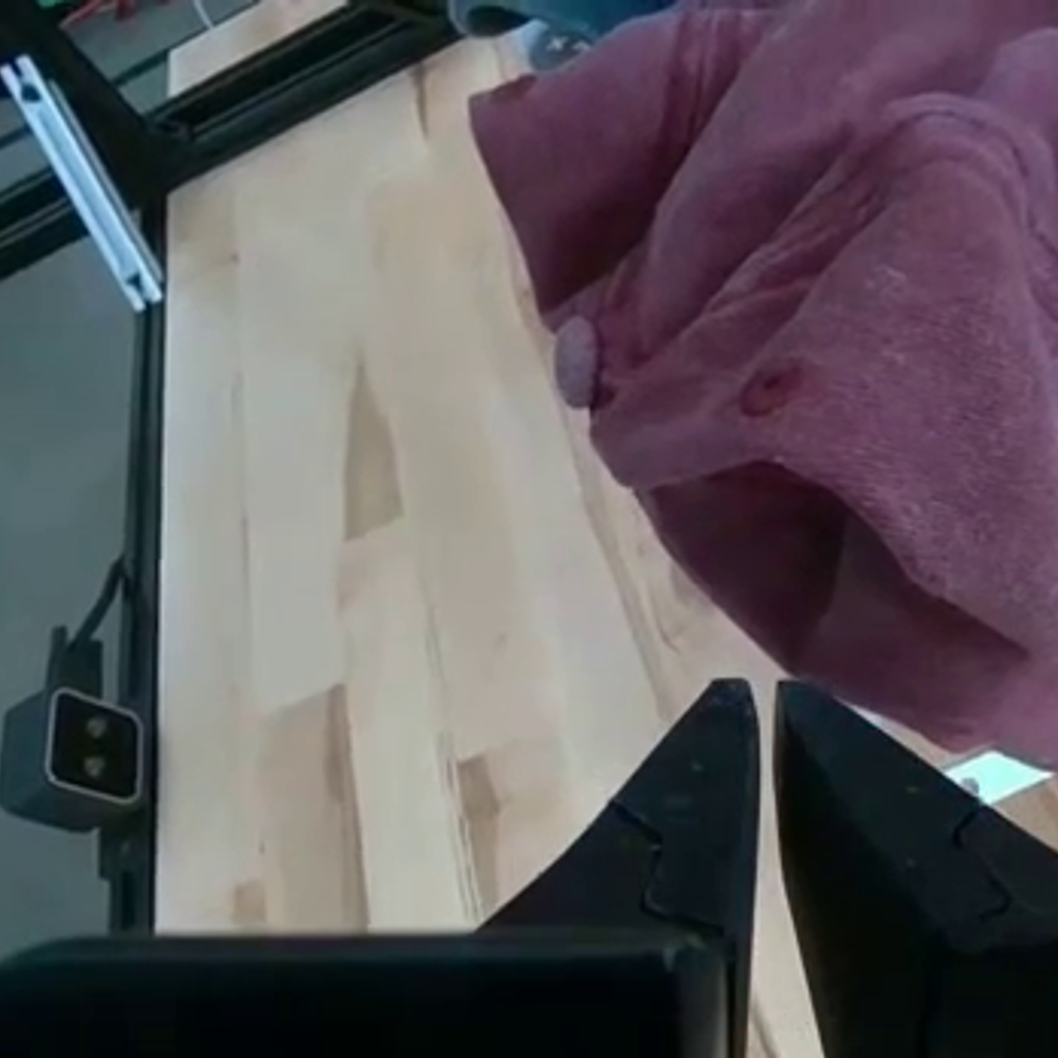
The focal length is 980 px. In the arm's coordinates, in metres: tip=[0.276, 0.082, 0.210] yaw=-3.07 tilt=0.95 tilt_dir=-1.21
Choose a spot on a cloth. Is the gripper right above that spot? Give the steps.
Cloth: pixel (977, 256)
Going straight down, the gripper lands at: (990, 974)
Offset right in the image ~ 0.031 m
Offset up in the image ~ 0.055 m
Image right, in the arm's axes = (cos(yaw), sin(yaw)) = (cos(-3.07), sin(-3.07)) = (-0.997, -0.072)
Image up, in the arm's axes = (-sin(yaw), cos(yaw)) = (0.072, -0.997)
Move = offset right * image right + offset up * image up = 0.031 * (-0.997, -0.072) + 0.055 * (0.072, -0.997) = (-0.027, -0.057) m
Target = tip + move = (0.276, 0.082) + (-0.027, -0.057) = (0.249, 0.025) m
Distance to move = sqrt((-0.027)**2 + (-0.057)**2) = 0.063 m
Lined up (within 0.02 m)? 0.063 >= 0.02, so no
